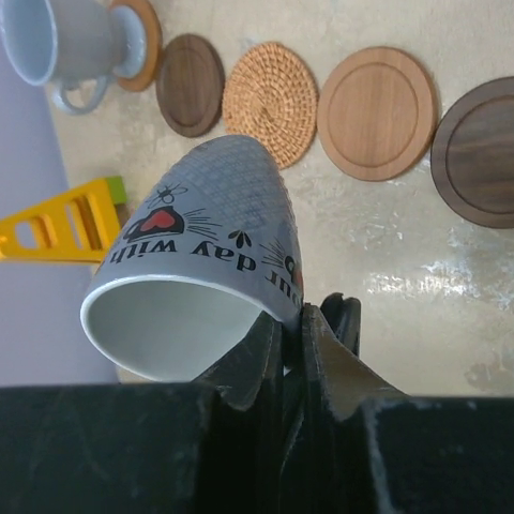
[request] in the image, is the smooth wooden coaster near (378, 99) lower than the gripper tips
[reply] no
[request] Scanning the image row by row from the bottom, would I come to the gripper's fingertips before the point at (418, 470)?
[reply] no
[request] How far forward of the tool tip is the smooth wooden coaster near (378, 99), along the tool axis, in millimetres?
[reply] 189 mm
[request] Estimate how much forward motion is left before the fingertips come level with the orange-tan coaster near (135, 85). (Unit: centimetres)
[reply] 33.2 cm
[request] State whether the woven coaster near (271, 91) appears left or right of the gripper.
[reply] left
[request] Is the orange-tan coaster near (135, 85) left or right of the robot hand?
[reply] left
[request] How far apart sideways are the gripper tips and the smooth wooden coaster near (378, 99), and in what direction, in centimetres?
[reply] 5.7 cm right
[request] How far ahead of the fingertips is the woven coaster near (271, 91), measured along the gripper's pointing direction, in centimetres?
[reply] 24.0 cm
